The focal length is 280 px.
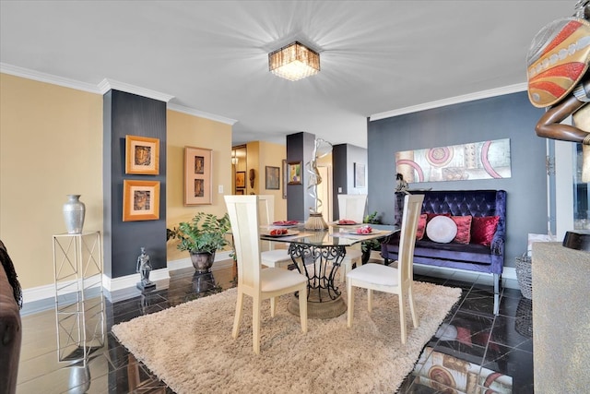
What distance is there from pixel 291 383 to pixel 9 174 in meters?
3.34

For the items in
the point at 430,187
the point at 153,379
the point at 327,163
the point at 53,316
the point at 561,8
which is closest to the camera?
the point at 153,379

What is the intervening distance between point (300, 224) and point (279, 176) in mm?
3991

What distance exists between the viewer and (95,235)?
10.8 feet

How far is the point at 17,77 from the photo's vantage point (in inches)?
110

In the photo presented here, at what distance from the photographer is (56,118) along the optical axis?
3039mm

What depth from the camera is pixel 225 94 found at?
359 centimetres

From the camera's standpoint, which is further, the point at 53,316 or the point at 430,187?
the point at 430,187

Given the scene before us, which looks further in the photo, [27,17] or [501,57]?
[501,57]

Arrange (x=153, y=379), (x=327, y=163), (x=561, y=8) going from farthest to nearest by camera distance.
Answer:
(x=327, y=163) > (x=561, y=8) > (x=153, y=379)

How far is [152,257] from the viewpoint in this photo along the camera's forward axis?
11.5 ft

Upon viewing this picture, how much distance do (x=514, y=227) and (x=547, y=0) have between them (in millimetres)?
2603

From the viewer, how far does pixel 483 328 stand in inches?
86.6

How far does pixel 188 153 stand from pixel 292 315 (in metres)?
2.92

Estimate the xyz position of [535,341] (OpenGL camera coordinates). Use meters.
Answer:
(0.81, -0.49, -0.93)

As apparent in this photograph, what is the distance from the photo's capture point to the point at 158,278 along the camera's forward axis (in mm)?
3561

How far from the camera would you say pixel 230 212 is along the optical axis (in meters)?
2.02

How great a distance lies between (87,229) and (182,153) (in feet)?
5.23

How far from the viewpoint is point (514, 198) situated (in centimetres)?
349

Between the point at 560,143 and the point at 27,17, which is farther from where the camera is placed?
the point at 560,143

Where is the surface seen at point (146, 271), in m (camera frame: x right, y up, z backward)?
(-1.75, -0.88, -3.23)

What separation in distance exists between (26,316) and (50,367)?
1322mm

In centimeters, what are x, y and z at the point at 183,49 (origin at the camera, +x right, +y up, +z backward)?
(-100, 133, -247)
